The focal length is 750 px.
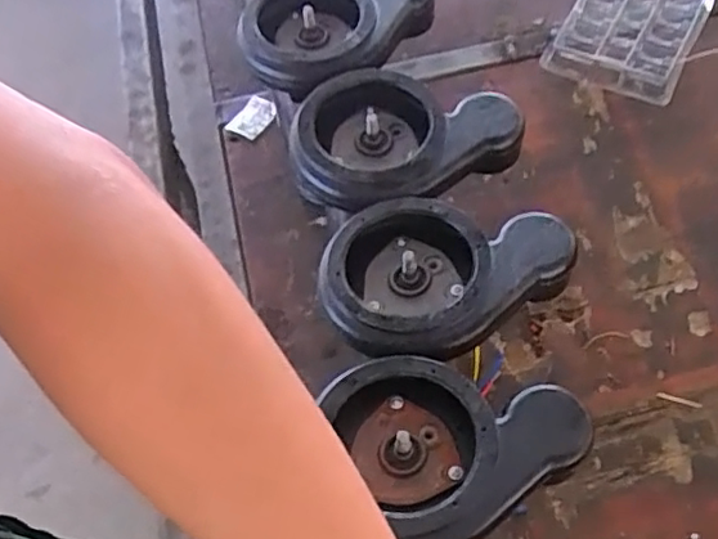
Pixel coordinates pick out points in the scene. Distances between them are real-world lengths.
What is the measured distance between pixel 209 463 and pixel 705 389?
514 mm

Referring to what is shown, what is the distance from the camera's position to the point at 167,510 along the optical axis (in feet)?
0.824

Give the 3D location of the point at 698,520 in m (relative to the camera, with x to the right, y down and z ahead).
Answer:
(0.269, 0.199, 0.552)

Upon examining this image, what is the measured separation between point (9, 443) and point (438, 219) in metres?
1.232

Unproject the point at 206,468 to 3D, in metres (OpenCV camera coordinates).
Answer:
(-0.049, 0.066, 0.244)

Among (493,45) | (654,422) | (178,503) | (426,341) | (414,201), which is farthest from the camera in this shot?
(493,45)

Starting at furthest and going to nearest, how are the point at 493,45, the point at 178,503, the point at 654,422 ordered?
the point at 493,45 → the point at 654,422 → the point at 178,503

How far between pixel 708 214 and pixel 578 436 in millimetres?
399

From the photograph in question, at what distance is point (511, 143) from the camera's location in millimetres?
566

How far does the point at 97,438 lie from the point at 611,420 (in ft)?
1.567

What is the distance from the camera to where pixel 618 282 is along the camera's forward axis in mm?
687

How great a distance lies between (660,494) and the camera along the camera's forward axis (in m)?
0.569

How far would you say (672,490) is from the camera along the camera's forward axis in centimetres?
57.1

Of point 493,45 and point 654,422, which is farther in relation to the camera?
point 493,45

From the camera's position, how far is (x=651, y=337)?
65.5 centimetres

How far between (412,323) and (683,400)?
297mm

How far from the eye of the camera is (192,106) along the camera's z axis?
34.31 inches

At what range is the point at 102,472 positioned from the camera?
1.446 metres

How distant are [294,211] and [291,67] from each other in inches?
7.08

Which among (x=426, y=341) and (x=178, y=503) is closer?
(x=178, y=503)

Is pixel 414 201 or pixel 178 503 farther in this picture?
pixel 414 201

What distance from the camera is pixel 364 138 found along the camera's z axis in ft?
1.901

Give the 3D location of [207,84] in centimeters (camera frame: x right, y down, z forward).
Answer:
(-16.7, -20.4, 88.8)
